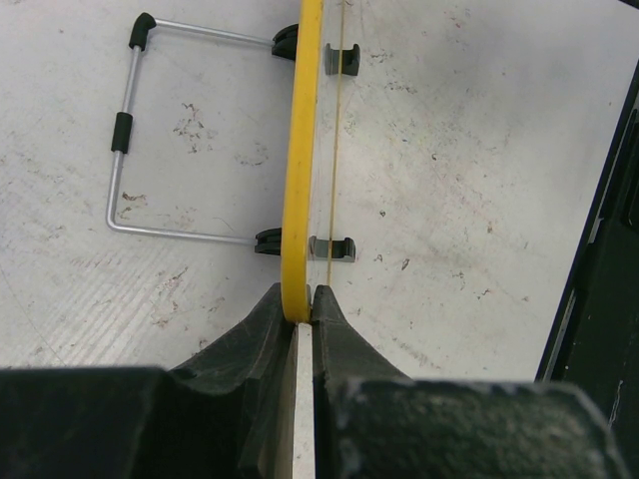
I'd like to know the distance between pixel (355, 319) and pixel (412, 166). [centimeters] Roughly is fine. 14 cm
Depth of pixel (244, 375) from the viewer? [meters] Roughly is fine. 0.07 m
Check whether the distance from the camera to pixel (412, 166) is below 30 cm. no
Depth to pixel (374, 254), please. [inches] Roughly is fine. 13 in
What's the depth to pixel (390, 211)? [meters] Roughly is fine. 0.35 m
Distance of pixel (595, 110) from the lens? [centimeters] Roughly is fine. 47 cm
